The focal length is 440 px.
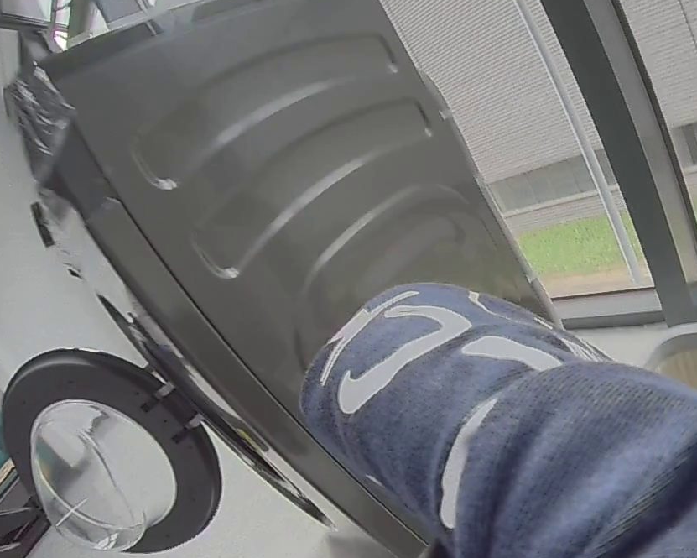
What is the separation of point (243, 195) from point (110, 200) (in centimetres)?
10.3

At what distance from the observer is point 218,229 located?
0.354 metres

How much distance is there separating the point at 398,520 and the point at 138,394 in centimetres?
53.4

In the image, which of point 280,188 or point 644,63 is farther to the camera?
point 644,63

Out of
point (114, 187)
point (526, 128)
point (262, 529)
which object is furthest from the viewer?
point (262, 529)

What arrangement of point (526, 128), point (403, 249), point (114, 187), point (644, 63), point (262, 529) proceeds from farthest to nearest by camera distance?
point (262, 529) → point (526, 128) → point (644, 63) → point (403, 249) → point (114, 187)

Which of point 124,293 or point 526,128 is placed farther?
point 526,128

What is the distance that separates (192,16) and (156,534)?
34.97 inches

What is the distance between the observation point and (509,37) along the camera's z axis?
2.327ft

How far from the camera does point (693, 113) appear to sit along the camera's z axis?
22.53 inches

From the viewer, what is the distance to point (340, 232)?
412 mm

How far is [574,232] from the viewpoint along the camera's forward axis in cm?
89.6

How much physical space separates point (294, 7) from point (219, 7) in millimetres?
79

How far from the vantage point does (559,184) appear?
2.750ft

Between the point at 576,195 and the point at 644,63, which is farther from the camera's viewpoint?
the point at 576,195

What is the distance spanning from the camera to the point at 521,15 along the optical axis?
665mm

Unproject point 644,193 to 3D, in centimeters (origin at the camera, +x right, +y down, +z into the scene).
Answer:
(47.9, -14.9, 60.0)

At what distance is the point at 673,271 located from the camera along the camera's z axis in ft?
2.085

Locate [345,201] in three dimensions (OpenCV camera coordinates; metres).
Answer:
(-0.004, -0.072, 0.419)

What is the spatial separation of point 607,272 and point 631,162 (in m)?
0.393

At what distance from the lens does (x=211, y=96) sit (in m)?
0.359

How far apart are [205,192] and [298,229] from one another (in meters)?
0.084

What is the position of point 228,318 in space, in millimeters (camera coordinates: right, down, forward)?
(-94, 30, 351)
